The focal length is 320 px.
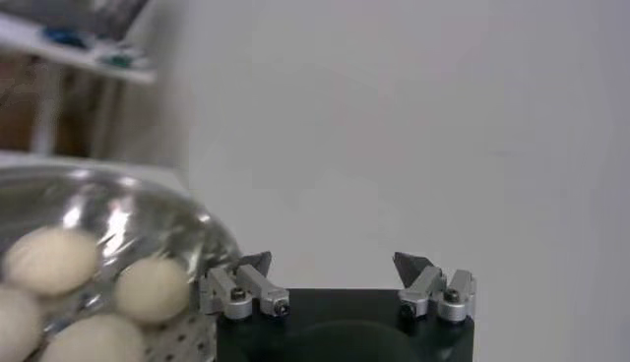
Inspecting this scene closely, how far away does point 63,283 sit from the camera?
0.317 meters

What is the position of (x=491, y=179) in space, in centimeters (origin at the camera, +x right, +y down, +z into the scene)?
(18.4, -0.3, 34.2)

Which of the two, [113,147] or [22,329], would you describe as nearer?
[22,329]

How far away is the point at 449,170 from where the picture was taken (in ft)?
1.234

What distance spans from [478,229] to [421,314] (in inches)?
9.30

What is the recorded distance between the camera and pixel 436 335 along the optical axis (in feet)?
0.439

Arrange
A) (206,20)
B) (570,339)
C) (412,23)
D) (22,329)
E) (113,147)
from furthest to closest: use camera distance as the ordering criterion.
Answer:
(113,147)
(206,20)
(412,23)
(570,339)
(22,329)

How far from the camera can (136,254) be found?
404 mm

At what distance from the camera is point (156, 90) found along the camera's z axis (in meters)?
1.162

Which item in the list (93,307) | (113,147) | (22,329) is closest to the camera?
(22,329)

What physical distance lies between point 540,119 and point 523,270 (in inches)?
5.86

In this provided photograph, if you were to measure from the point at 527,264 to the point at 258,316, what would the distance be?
0.286m

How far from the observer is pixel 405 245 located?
0.409m

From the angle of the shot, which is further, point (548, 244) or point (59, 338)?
point (548, 244)

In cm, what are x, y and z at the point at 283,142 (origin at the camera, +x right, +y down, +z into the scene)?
(-6.8, -7.6, 61.2)

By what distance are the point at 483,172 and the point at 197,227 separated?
351 millimetres

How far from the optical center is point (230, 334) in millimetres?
131

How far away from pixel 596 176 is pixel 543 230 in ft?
0.209

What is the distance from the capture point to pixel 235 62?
771 millimetres

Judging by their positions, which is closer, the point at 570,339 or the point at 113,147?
the point at 570,339

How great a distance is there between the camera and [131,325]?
305 millimetres

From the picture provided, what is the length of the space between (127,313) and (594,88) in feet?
1.647

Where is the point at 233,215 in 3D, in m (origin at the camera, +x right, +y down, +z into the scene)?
(-0.189, 0.075, 0.718)
